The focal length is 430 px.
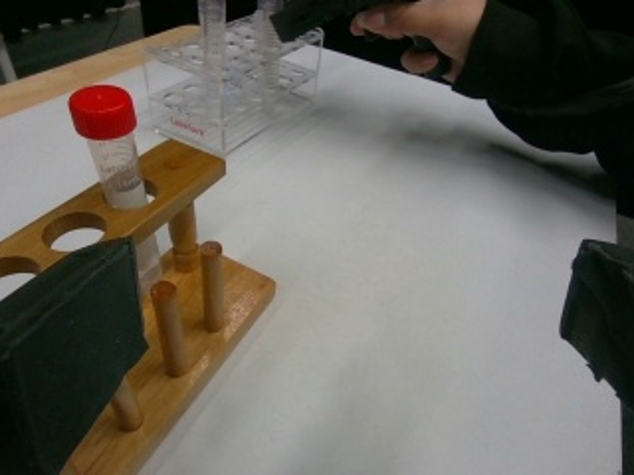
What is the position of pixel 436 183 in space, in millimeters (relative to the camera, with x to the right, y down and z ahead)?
(103, -47, 373)

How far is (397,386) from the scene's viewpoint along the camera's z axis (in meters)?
0.227

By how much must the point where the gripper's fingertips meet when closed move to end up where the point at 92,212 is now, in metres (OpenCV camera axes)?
(-0.099, -0.018, 0.058)

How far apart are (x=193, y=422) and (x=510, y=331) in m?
0.188

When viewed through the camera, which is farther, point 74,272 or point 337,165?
point 337,165

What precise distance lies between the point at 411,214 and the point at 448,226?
30mm

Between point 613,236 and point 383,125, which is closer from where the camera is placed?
point 613,236

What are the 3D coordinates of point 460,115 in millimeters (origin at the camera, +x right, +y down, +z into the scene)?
(158, -135, 476)

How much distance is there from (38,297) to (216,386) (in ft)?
0.552

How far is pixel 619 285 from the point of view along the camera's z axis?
7.3 centimetres

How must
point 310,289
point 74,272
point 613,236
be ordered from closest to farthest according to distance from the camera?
point 74,272
point 310,289
point 613,236

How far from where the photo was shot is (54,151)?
1.120ft

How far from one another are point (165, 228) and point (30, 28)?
2.285 metres

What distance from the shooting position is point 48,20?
79.55 inches

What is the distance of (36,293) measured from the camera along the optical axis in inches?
2.47

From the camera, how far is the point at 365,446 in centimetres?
20.2

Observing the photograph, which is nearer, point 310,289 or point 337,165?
point 310,289

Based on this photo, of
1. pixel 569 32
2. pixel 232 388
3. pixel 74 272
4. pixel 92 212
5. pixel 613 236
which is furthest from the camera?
pixel 613 236

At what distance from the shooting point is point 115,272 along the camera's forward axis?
7.5 centimetres

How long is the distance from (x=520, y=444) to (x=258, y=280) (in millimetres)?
159

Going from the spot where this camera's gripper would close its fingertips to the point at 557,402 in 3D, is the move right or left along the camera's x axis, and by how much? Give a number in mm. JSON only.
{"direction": "right", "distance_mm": 120}

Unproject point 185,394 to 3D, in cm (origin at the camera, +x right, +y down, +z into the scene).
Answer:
(-6.0, 7.2, 19.5)

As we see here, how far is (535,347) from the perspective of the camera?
0.839 ft

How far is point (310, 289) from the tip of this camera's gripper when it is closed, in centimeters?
15.8

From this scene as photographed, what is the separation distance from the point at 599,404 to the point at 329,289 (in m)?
0.160

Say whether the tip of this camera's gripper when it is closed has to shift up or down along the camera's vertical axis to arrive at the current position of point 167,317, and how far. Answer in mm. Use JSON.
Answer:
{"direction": "down", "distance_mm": 24}

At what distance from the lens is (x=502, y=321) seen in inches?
10.52
